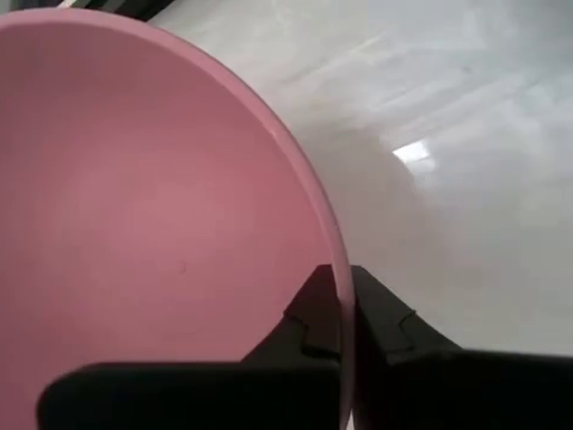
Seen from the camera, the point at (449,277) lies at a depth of 0.135 metres.
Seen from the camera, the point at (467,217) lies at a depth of 0.132 metres.
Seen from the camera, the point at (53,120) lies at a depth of 0.124 metres.
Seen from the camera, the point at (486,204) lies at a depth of 0.129 metres.
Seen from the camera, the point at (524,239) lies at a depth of 0.126 metres.
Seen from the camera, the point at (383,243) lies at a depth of 0.143 metres.
